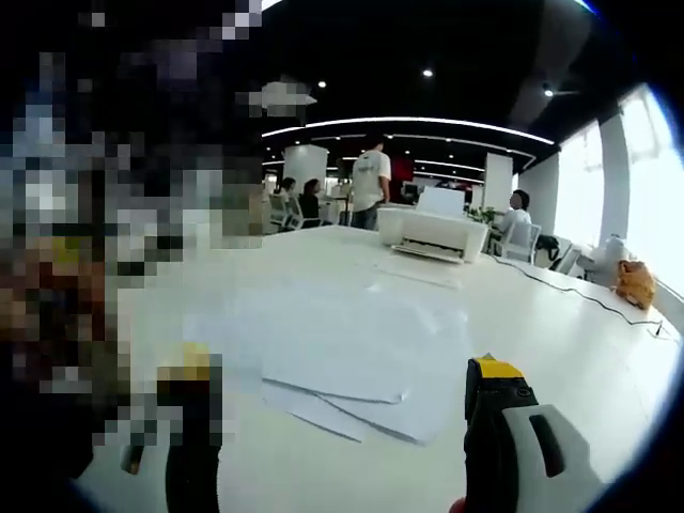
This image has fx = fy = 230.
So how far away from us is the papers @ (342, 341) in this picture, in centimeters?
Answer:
28.3 cm or so.
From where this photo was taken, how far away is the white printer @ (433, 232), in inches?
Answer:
It's 31.2 in away.
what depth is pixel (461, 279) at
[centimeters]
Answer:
Depth: 56.0 cm.
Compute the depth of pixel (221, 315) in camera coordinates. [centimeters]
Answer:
Around 30.5 cm.
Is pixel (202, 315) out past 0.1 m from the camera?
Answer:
yes
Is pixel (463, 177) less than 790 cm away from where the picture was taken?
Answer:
yes
